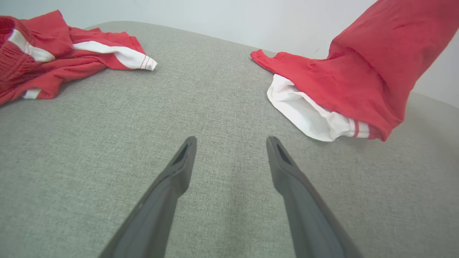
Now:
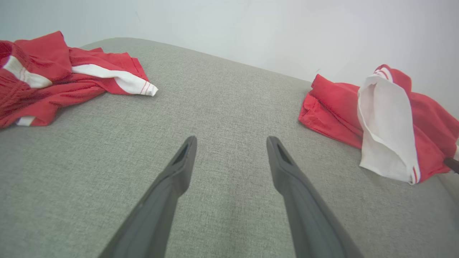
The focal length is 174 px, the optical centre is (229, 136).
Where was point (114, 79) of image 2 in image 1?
[114, 54]
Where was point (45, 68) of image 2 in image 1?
[48, 43]
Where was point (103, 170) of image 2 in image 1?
[109, 136]
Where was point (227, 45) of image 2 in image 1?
[224, 27]
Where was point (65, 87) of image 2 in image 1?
[67, 62]
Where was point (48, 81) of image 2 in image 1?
[51, 56]
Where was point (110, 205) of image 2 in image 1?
[118, 165]
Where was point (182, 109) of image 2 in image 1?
[181, 82]
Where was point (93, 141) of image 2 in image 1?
[98, 110]
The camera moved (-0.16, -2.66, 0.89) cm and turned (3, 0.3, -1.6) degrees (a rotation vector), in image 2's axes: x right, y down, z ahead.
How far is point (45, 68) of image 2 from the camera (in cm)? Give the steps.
Match in image 1: (48, 43)
Lens distortion: too large to triangulate
Depth ~ 18.0 cm
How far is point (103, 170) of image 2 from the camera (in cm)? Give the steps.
Match in image 1: (109, 136)
Lens distortion: small
Without the rotation = (109, 136) rotated by (-3, -0.3, 1.6) degrees = (107, 142)
Disparity in y = 142 - 170 = -28 px
Pixels from centre = 142 - 136 = 6 px
Depth = (focal length * move down - pixels from centre * move ahead) / disparity = (174 * (-2.66) - 6 * 0.89) / (-28) = (-462.84 - 5.34) / (-28) = -468.18 / (-28) = 16.7 cm
